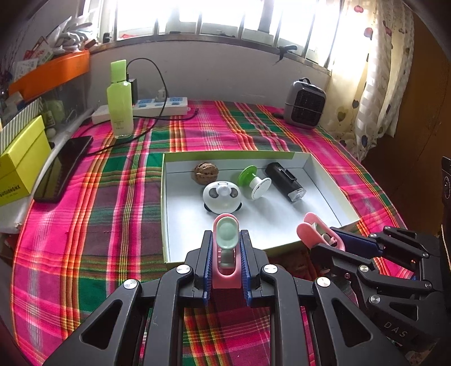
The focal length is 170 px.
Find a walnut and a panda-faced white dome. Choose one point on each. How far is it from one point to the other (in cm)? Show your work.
Walnut: pixel (205, 173), depth: about 21.3 cm
Panda-faced white dome: pixel (223, 196), depth: about 19.7 cm
Offset across the image: about 3.6 cm
Depth offset = 21.3 - 19.7 = 1.6 cm
Straight-line distance = sqrt(offset across the image^2 + depth offset^2) = sqrt(3.6^2 + 1.6^2) = 3.9 cm
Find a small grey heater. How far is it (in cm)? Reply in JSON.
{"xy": [304, 104], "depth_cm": 39.2}
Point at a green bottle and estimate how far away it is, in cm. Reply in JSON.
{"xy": [120, 101], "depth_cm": 23.6}
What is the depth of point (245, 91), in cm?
55.4
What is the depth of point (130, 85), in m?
0.238
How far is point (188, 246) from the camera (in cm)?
16.8
